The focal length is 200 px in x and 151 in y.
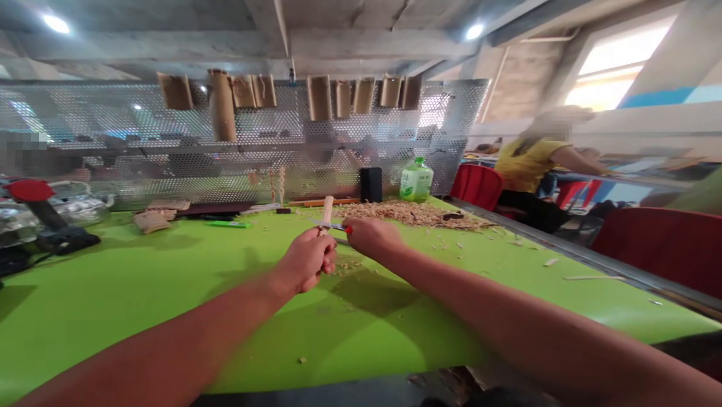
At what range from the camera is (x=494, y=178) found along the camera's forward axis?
1.617 m

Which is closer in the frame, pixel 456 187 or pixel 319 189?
pixel 319 189

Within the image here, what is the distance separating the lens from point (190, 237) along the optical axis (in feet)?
1.443

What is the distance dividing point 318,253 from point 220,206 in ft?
1.953

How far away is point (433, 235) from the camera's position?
0.547 meters

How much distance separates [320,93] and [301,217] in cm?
48.8

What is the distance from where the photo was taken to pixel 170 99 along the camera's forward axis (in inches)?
17.39

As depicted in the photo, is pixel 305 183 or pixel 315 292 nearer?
pixel 315 292

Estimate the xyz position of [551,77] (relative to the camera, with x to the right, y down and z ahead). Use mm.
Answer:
(3803, -3421, 5117)

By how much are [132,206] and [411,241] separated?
98.3 centimetres

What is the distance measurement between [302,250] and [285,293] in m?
0.071

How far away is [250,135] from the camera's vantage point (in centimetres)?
653.3

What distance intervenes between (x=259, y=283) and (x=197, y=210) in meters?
0.604

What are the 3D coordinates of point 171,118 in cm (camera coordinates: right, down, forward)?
(-603.6, -362.4, 537.7)

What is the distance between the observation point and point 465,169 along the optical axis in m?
1.784

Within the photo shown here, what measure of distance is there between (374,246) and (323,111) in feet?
1.803

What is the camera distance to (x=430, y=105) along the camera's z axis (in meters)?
0.735

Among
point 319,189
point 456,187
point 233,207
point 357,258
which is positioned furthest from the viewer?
point 456,187

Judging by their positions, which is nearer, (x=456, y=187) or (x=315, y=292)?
(x=315, y=292)

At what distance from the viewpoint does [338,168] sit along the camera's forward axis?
1466 mm

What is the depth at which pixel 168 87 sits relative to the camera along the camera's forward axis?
431 mm

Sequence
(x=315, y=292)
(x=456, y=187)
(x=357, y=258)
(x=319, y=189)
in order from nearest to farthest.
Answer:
1. (x=315, y=292)
2. (x=357, y=258)
3. (x=319, y=189)
4. (x=456, y=187)

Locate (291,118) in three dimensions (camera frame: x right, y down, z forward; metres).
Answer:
(-1.480, -2.378, 4.086)
